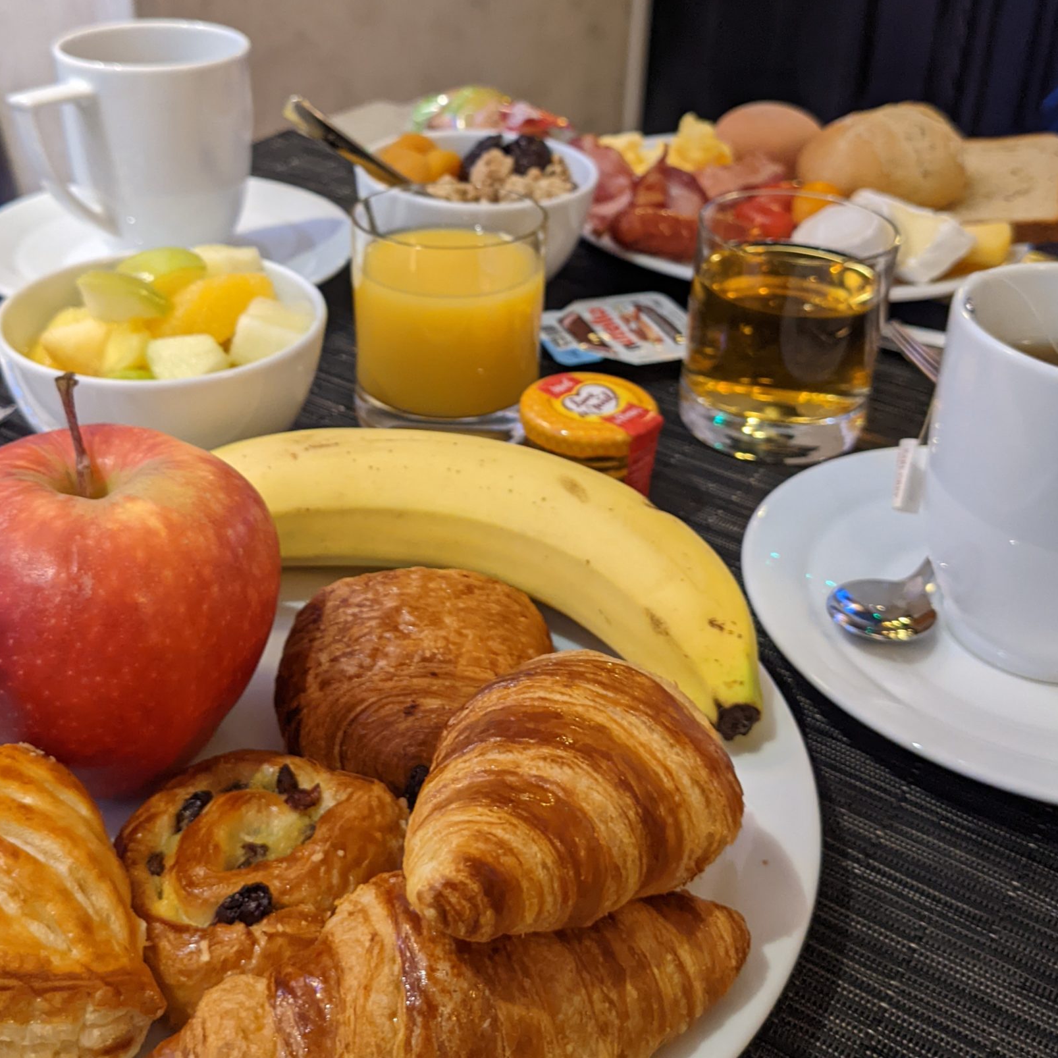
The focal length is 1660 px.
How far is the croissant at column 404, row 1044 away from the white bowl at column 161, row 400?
22.9 centimetres.

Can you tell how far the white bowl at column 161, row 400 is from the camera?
50.0 centimetres.

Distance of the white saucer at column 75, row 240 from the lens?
67.3 centimetres.

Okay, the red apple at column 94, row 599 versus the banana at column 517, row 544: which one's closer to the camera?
The red apple.

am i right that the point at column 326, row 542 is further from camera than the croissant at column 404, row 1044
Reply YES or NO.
YES.

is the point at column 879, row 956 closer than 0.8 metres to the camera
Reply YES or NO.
YES.

